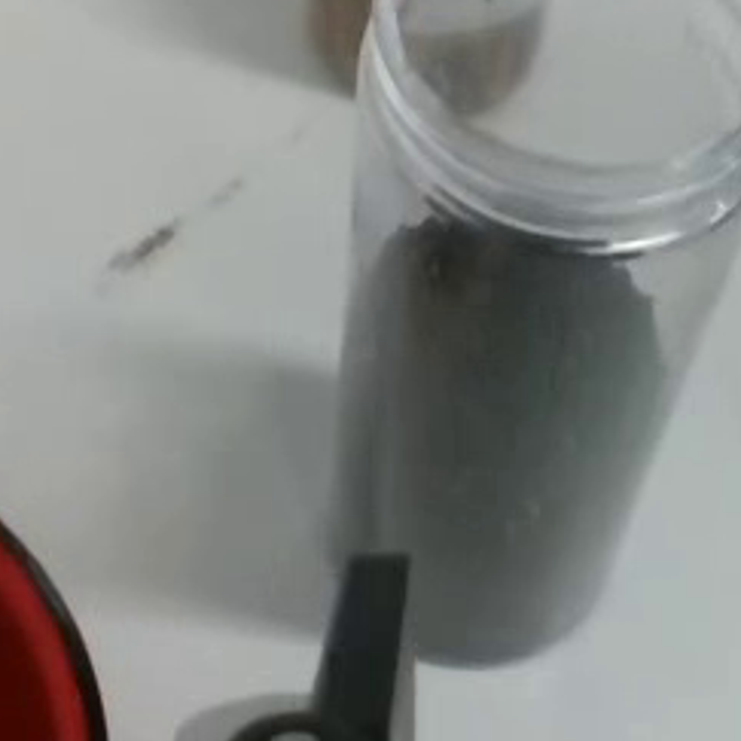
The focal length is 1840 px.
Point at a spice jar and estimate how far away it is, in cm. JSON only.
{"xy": [547, 236], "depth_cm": 26.4}
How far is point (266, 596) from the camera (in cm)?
40.8
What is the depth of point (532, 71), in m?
0.283
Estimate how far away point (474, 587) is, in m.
0.370
